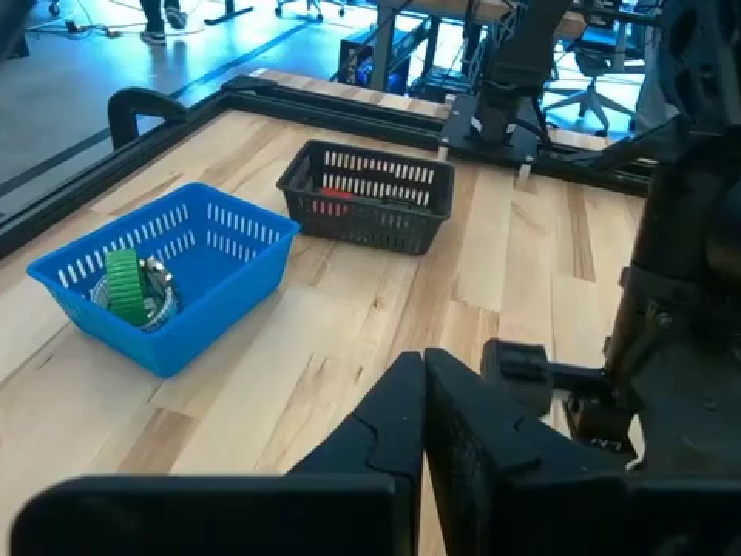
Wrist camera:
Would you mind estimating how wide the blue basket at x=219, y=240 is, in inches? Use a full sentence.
Side to side, the width of the blue basket at x=219, y=240 is about 6 in.
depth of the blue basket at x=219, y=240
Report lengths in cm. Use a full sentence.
The camera sees the blue basket at x=219, y=240 at a depth of 43 cm.
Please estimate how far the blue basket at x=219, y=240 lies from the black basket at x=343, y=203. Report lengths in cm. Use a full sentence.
The straight-line distance between the blue basket at x=219, y=240 and the black basket at x=343, y=203 is 11 cm.
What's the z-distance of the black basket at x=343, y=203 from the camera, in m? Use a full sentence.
In this image, the depth of the black basket at x=343, y=203 is roughly 0.44 m.
